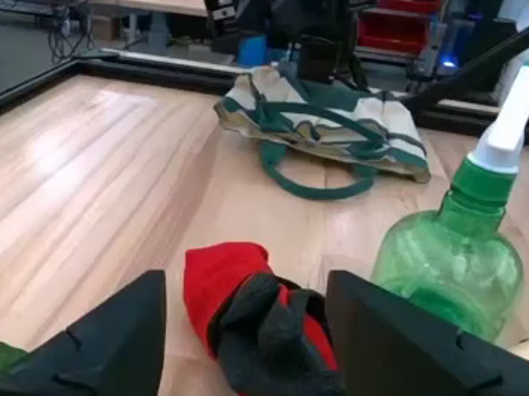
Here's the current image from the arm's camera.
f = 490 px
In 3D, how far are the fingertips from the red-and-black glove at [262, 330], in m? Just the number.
0.122
